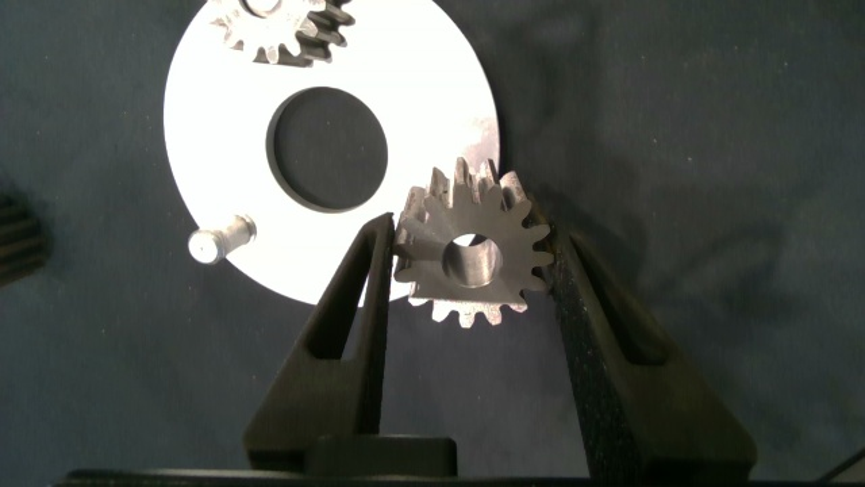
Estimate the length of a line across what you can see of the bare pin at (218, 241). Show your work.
Actual span ≈ 3.0 cm
Edge pixels: (190, 252), (255, 227)
Apparent span = √((255 − 190)² + (252 − 227)²) = 70 px
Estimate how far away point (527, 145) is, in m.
0.174
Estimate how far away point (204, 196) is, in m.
0.189
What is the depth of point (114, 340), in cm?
22.6
